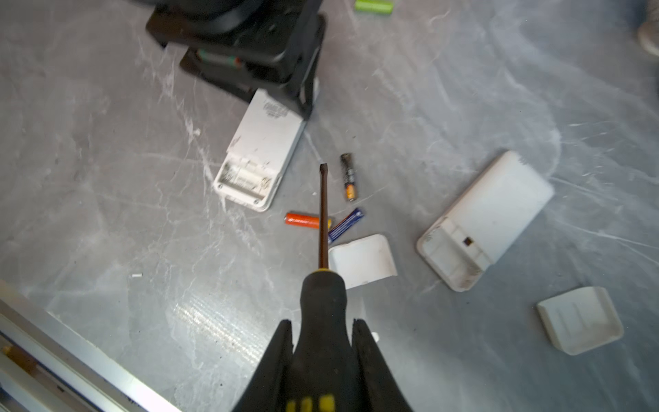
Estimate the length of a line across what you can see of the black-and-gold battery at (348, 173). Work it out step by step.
Actual size ≈ 4.5 cm
Edges: (345, 153), (352, 200)
Size in the image = sqrt((352 - 345)^2 + (200 - 153)^2) = 48 px
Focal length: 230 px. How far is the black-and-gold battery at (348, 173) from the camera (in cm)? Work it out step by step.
Distance from the camera = focal length * actual size / size in the image = 230 * 4.5 / 48 = 21.6 cm
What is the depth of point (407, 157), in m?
0.23
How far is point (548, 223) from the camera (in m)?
0.22
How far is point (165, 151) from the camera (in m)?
0.24
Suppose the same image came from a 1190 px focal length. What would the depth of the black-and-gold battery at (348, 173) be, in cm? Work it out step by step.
Distance from the camera = focal length * actual size / size in the image = 1190 * 4.5 / 48 = 111.6 cm
